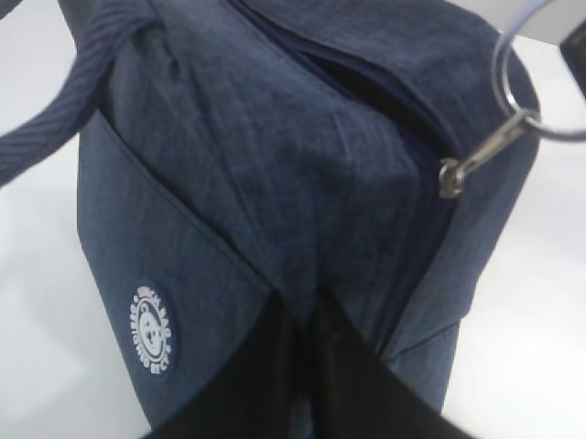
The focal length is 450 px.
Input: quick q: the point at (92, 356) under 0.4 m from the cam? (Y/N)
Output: Y
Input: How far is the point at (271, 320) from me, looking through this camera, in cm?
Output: 10 cm
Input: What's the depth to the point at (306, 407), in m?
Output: 0.10 m
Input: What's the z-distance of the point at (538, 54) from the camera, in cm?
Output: 59 cm
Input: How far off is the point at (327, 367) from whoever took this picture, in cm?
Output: 8 cm
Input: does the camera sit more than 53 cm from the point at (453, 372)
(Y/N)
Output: N
